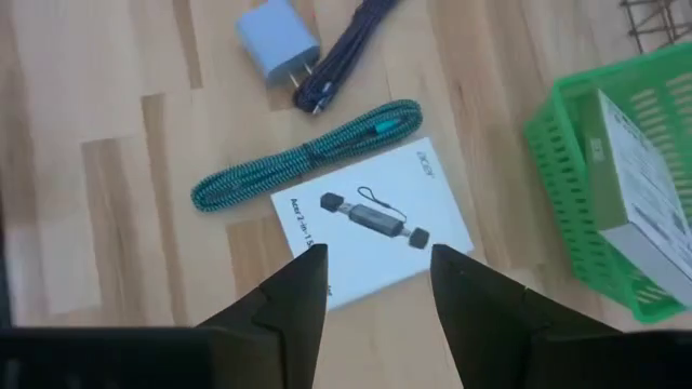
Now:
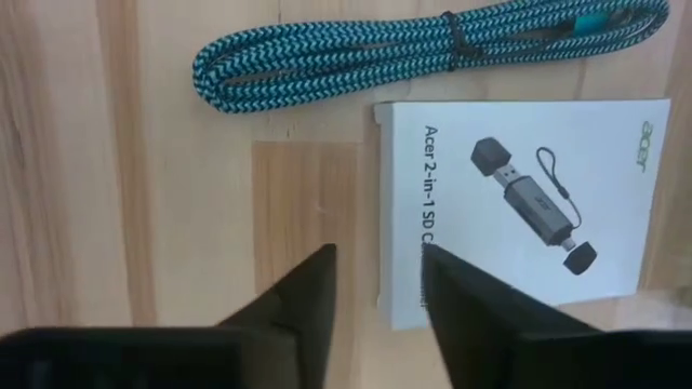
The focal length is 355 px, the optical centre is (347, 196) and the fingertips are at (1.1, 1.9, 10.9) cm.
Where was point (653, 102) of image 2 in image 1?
[418, 141]
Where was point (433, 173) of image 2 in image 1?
[303, 221]
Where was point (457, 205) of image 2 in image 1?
[323, 233]
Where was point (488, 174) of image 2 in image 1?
[334, 211]
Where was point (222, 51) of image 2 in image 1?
[202, 185]
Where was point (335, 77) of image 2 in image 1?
[257, 184]
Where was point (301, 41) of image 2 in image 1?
[237, 173]
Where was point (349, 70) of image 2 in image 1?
[263, 179]
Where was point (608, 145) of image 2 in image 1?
[403, 173]
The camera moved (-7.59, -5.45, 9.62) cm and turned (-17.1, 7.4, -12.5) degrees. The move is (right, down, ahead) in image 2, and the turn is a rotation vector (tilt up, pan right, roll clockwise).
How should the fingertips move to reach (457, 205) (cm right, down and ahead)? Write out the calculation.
In image 1: (323, 233)
Lens distortion: small
With the camera's turn undone = (323, 233) rotated by (17.1, -7.4, 12.5) degrees = (280, 115)
Disparity in x = 280 - 457 = -177 px
Pixels from centre = 280 - 347 = -67 px
Depth = (focal length * move right - pixels from centre * move ahead) / disparity = (355 * (-7.59) - (-67) * 9.62) / (-177) = (-2694.45 - (-644.54)) / (-177) = -2049.91 / (-177) = 11.6 cm
Right of the camera = (x - centre x) * depth / focal length = (457 - 347) * 11.6 / 355 = 3.6 cm
Down from the camera = (y - centre y) * depth / focal length = (205 - 196) * 11.6 / 355 = 0.3 cm
Offset = (right, down, depth) - fingertips = (3.6, 0.3, 11.6) - (1.1, 1.9, 10.9) = (2.5, -1.6, 0.7) cm
Between the fingers? maybe
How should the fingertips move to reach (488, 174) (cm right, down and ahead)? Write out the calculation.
In image 1: (334, 211)
Lens distortion: small
With the camera's turn undone = (334, 211) rotated by (17.1, -7.4, 12.5) degrees = (295, 95)
Disparity in x = 295 - 488 = -193 px
Pixels from centre = 295 - 347 = -52 px
Depth = (focal length * move right - pixels from centre * move ahead) / disparity = (355 * (-7.59) - (-52) * 9.62) / (-193) = (-2694.45 - (-500.24)) / (-193) = -2194.21 / (-193) = 11.4 cm
Right of the camera = (x - centre x) * depth / focal length = (488 - 347) * 11.4 / 355 = 4.5 cm
Down from the camera = (y - centre y) * depth / focal length = (174 - 196) * 11.4 / 355 = -0.7 cm
Offset = (right, down, depth) - fingertips = (4.5, -0.7, 11.4) - (1.1, 1.9, 10.9) = (3.4, -2.6, 0.5) cm
Between the fingers? no
